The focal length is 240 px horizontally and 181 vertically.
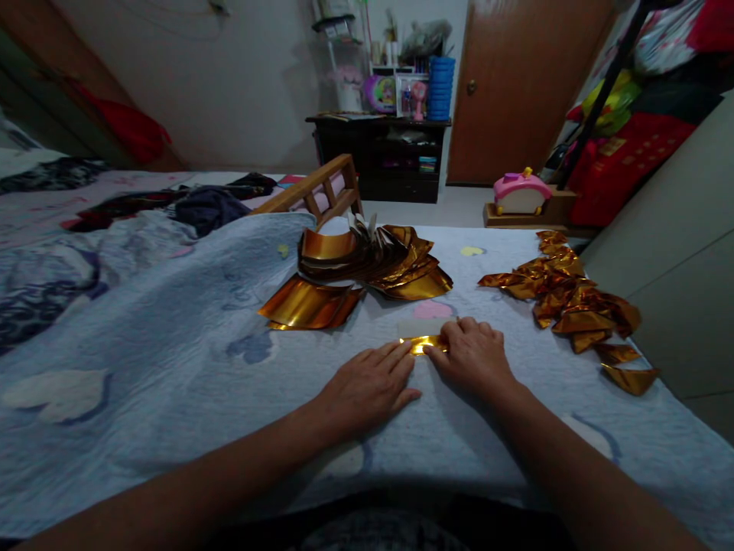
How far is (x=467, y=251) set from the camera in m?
0.526

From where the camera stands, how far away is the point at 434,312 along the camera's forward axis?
15.85 inches

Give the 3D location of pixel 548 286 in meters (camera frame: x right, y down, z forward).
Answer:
(0.323, 0.027, 0.367)

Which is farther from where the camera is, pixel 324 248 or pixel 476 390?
pixel 324 248

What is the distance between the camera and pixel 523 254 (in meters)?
0.486

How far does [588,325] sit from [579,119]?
1785 millimetres

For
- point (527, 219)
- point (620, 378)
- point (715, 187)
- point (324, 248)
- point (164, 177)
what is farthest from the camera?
point (164, 177)

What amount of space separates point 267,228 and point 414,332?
17.93 inches

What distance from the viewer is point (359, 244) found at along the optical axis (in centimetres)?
45.1

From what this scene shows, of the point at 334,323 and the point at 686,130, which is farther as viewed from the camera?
the point at 686,130

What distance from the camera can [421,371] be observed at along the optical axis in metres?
0.325

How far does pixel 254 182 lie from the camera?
106.2 cm

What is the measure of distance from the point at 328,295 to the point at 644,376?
0.491 meters

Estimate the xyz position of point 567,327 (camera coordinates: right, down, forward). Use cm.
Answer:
(30.7, 10.7, 31.1)

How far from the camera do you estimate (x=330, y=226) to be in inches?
26.34

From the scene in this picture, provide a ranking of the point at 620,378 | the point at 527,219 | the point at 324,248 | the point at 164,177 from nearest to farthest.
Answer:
the point at 620,378 < the point at 324,248 < the point at 527,219 < the point at 164,177

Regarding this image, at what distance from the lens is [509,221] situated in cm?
105.9

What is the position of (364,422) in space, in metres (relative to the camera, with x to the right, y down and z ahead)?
(0.001, 0.202, 0.256)

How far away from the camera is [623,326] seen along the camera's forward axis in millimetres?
302

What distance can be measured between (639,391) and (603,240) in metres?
1.005

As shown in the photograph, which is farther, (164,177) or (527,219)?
(164,177)

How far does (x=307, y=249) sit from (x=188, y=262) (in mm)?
180

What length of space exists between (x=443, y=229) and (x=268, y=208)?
17.42 inches
